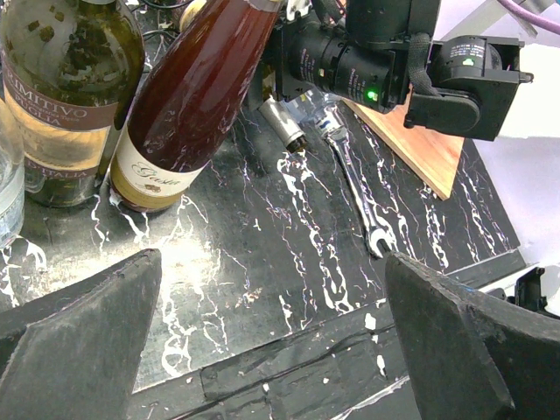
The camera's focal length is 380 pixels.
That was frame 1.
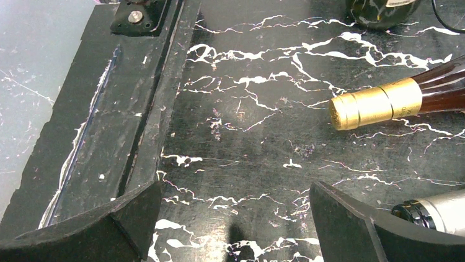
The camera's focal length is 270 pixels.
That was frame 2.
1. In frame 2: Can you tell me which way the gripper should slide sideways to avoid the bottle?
Left
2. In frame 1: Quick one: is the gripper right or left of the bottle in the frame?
Right
